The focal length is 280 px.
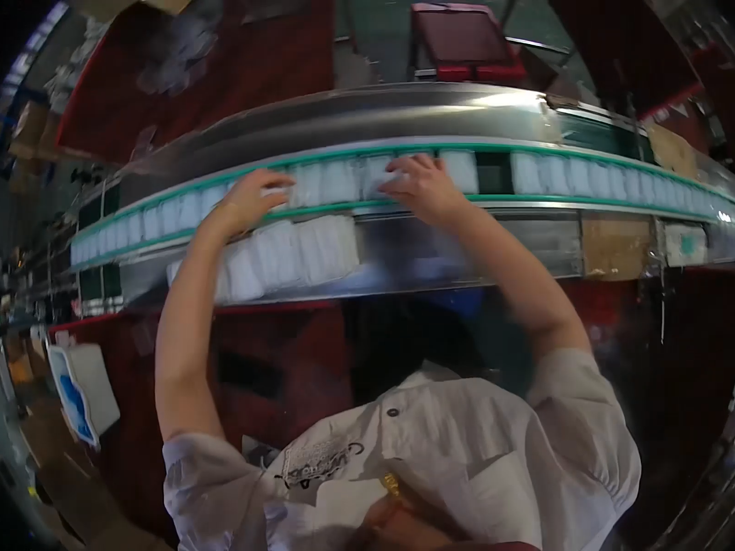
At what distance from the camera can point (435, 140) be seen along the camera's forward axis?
1.380 ft

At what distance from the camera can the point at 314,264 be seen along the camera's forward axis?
364mm

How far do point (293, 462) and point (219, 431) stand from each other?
0.099 metres

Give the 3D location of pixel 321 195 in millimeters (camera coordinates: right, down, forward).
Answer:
(-76, -131, 443)

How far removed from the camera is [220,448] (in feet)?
0.706

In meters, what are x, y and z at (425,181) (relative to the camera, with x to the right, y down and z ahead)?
(0.077, -0.125, 0.356)

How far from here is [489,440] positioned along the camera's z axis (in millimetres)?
181

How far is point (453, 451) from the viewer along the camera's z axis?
0.615 feet

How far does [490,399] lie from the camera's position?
220mm

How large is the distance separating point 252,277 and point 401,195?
235mm

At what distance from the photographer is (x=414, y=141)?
42.4 cm

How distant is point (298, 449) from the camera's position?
23.8cm

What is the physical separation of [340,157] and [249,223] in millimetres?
193

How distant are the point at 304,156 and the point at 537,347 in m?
0.444

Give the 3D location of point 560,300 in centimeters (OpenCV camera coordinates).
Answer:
(23.2, 2.9, 28.3)

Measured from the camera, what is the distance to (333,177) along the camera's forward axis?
0.435 m
